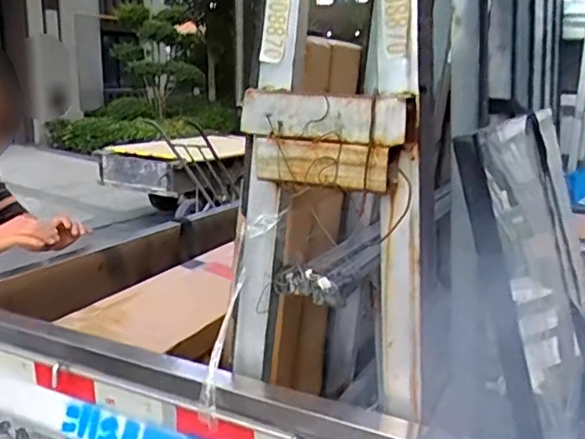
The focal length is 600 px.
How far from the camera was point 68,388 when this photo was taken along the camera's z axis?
1.084 meters

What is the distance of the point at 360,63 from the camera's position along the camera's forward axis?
4.108 feet

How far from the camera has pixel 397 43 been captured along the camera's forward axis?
76.1cm

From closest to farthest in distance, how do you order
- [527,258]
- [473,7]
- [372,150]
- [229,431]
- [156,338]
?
[372,150] < [229,431] < [473,7] < [156,338] < [527,258]

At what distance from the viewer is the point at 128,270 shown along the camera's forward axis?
175.2 centimetres

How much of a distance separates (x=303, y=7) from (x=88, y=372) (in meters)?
0.699

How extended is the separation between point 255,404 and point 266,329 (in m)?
0.115

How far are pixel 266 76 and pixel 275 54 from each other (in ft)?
0.115

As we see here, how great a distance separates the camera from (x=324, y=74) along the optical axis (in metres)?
1.099

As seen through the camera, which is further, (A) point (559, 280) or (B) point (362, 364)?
(A) point (559, 280)

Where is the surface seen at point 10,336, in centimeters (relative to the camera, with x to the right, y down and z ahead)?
(-52.3, 21.7, 111.1)

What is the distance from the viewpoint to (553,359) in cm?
160.6

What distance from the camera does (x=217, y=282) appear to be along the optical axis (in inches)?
59.42

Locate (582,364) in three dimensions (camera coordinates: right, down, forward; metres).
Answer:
(0.744, 0.372, 1.537)

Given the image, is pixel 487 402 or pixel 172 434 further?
pixel 487 402

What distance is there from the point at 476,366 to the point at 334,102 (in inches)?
32.15

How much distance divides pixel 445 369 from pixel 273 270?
2.111 ft

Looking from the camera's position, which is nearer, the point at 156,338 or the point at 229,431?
the point at 229,431

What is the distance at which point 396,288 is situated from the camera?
2.662 feet

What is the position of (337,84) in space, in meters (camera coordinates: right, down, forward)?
(0.087, -0.261, 1.162)

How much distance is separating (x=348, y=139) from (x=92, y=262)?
1.119 m

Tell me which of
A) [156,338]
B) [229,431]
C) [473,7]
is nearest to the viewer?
[229,431]

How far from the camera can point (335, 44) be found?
1.117m
